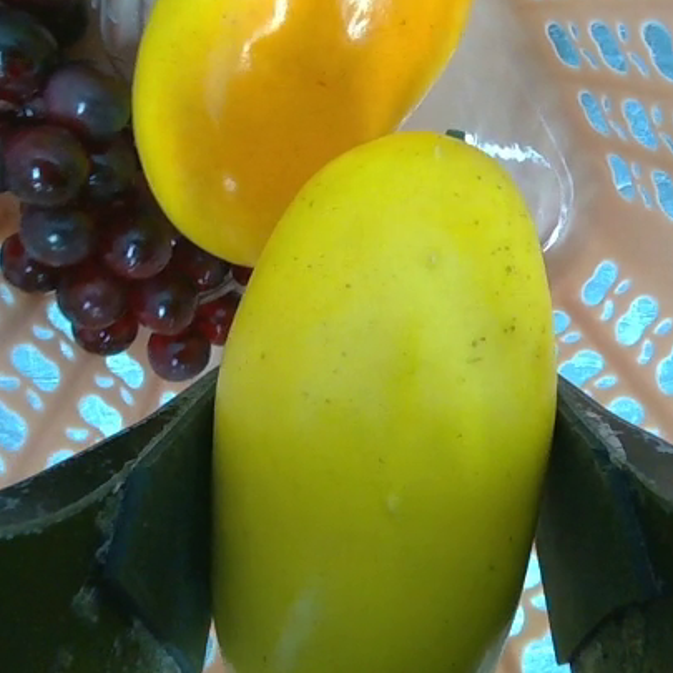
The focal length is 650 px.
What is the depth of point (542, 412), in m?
0.10
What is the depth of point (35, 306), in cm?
18.0
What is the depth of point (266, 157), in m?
0.14
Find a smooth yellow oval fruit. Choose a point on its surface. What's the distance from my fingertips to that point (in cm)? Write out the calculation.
Where the fingertips would meet: at (378, 373), depth: about 14.9 cm
Smooth yellow oval fruit: at (388, 381), depth: about 9.2 cm
Forward = object depth - fingertip depth = 9.2 - 14.9 = -5.7 cm
Right of the fingertips: about 0.2 cm
Down from the fingertips: about -0.6 cm
Total distance = sqrt(forward^2 + right^2 + down^2) = sqrt((-5.7)^2 + 0.2^2 + (-0.6)^2) = 5.7 cm
